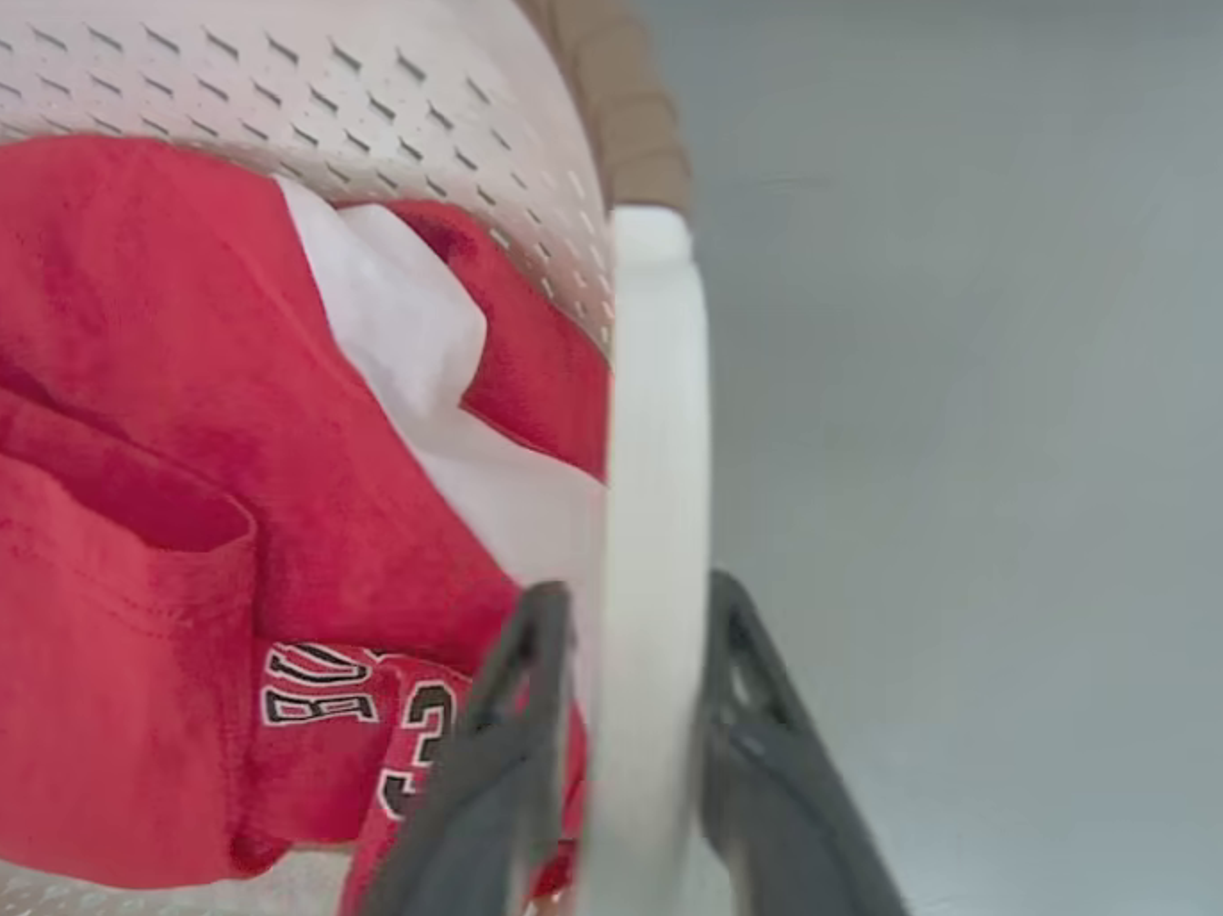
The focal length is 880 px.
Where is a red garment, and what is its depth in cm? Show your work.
Location: (136, 512)
Endpoints: (101, 881), (189, 152)
Size in the image = sqrt((189 - 101)**2 + (881 - 152)**2) = 734 px
Physical size ~ 14.5 cm
Distance = focal length * physical size / size in the image = 880 * 14.5 / 734 = 17.4 cm
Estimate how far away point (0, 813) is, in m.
0.175
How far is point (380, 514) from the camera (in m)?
0.172
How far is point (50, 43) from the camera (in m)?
0.150
